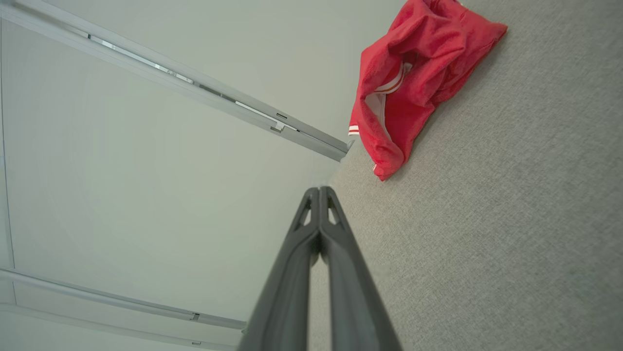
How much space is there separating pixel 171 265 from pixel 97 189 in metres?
0.377

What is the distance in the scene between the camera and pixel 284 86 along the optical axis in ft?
2.297

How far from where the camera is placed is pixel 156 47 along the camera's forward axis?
0.616 meters

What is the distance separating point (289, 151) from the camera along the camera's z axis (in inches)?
30.85

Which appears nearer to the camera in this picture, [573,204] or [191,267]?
[573,204]

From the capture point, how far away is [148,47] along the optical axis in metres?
0.607

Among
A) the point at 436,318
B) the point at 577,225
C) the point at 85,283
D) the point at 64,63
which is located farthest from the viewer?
the point at 85,283

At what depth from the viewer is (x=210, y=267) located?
0.944m

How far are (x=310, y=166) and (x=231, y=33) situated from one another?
445mm

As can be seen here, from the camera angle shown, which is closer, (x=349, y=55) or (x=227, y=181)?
(x=349, y=55)

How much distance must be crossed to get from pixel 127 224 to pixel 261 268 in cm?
51.2

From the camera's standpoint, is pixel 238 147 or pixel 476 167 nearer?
pixel 476 167

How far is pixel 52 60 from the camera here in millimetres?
583

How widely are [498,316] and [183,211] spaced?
0.881 m

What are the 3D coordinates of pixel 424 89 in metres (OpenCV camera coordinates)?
(0.116, -0.085, 0.241)

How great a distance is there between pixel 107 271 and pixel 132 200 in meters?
0.355

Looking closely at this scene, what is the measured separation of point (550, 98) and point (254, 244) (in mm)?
919

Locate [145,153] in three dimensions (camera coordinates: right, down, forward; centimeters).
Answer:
(-50.5, -6.1, 72.3)

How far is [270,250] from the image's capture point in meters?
0.938

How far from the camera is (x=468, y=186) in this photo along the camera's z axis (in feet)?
0.620

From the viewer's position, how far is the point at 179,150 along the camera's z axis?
73.5 centimetres

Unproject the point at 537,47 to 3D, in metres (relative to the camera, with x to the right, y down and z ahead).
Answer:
(0.173, -0.096, 0.174)

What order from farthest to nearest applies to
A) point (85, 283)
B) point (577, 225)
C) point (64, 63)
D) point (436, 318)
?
point (85, 283) → point (64, 63) → point (436, 318) → point (577, 225)
